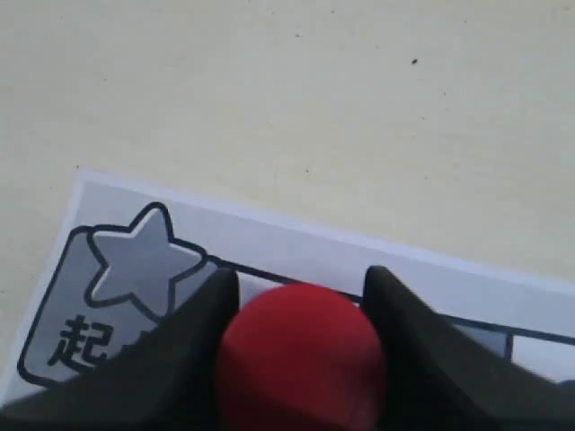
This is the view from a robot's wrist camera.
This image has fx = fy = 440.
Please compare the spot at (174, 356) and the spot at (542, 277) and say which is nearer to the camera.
spot at (174, 356)
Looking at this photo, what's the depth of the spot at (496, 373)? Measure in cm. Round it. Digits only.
7
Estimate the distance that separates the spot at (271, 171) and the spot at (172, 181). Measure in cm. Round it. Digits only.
4
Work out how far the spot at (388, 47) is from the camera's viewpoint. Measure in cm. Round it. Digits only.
17
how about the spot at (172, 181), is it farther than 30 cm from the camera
no
